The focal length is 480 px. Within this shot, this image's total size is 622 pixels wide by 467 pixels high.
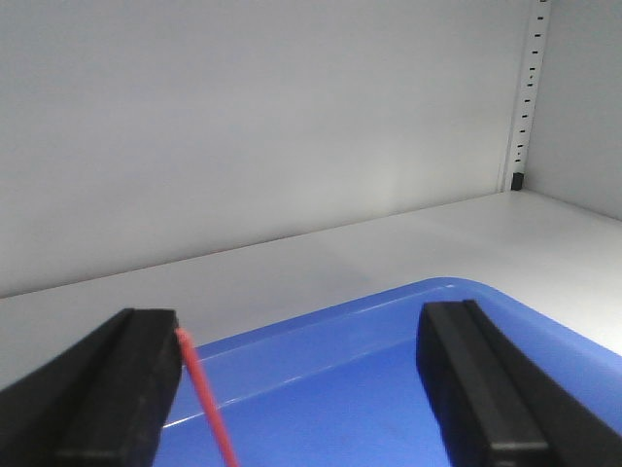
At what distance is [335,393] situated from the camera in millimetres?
289

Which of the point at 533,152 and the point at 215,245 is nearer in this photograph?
the point at 215,245

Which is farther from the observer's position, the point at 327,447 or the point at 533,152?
the point at 533,152

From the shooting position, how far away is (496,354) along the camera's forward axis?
0.291 ft

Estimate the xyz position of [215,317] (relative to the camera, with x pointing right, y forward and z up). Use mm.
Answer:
(-65, 368, -81)

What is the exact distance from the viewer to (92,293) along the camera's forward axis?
405 mm

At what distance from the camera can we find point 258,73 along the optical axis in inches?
17.56

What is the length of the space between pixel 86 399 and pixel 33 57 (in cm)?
36.4

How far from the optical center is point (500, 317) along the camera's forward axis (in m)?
0.323

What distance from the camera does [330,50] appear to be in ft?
1.547

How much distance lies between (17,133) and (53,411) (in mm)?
370

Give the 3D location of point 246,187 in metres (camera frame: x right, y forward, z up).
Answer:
(-0.053, 0.477, 0.024)

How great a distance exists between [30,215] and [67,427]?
1.242 ft

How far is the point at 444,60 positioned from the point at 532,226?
0.207 metres

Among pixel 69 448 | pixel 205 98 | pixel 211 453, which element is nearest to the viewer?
pixel 69 448

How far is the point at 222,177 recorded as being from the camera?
18.20 inches

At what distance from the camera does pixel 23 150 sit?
1.253 feet

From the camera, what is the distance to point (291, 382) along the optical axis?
299 mm

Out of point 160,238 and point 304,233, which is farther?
point 304,233

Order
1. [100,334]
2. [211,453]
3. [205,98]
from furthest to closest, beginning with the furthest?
[205,98] → [211,453] → [100,334]

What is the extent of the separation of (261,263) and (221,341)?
16.5cm

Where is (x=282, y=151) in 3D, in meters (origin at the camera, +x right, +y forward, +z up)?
(-0.018, 0.483, 0.060)

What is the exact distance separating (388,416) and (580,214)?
1.382 feet
